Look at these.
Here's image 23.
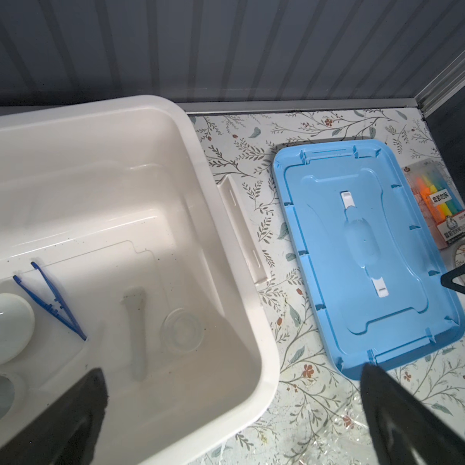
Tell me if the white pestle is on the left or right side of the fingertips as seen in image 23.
Left
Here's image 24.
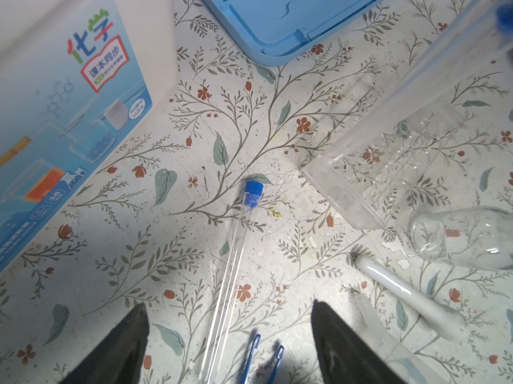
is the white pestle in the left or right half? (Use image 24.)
Right
